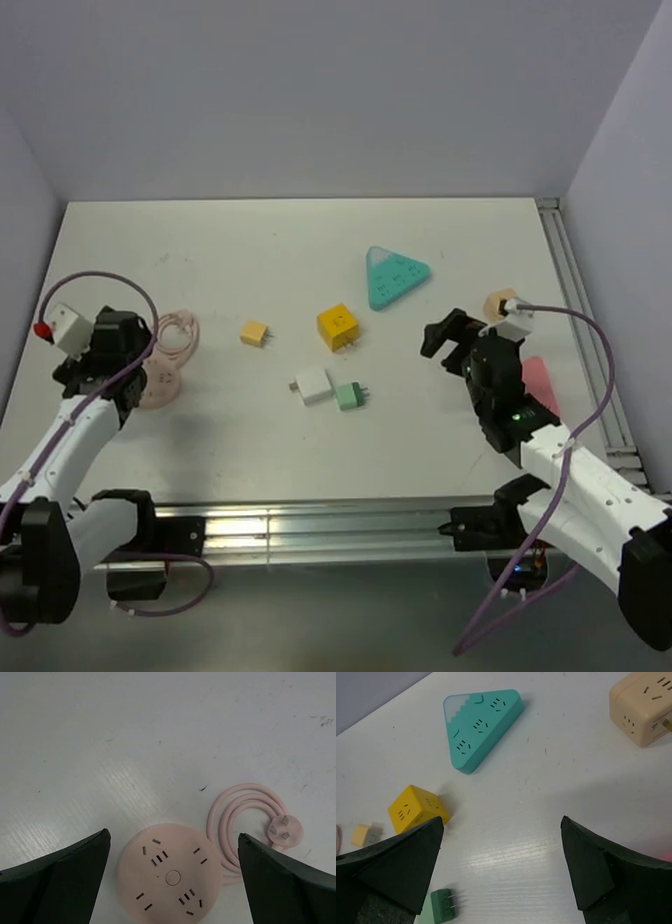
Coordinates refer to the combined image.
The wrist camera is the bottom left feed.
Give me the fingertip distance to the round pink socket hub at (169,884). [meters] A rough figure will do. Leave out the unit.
0.08

